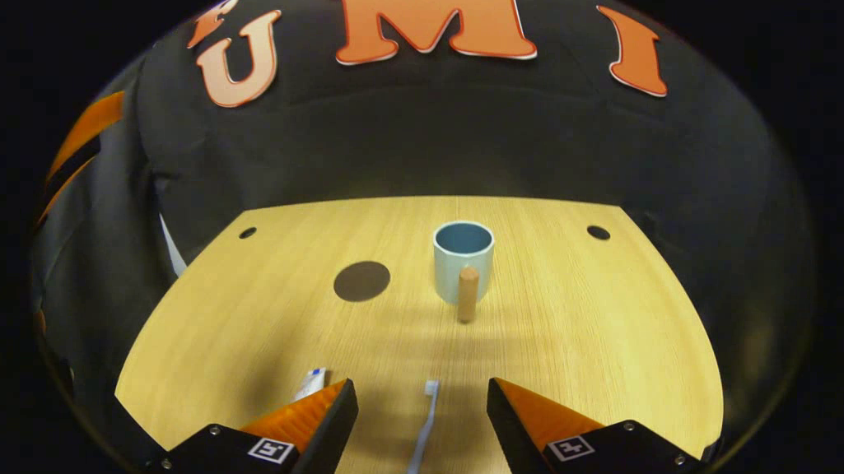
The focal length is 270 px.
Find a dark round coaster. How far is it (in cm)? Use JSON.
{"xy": [361, 281], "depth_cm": 41.6}
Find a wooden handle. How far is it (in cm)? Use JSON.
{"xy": [468, 295], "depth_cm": 29.8}
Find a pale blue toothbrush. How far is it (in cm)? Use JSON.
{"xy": [416, 456], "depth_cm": 20.5}
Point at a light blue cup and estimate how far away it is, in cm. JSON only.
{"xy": [462, 255], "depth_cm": 30.6}
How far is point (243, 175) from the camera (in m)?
0.60
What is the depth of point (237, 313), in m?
0.38
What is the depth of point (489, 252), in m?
0.32
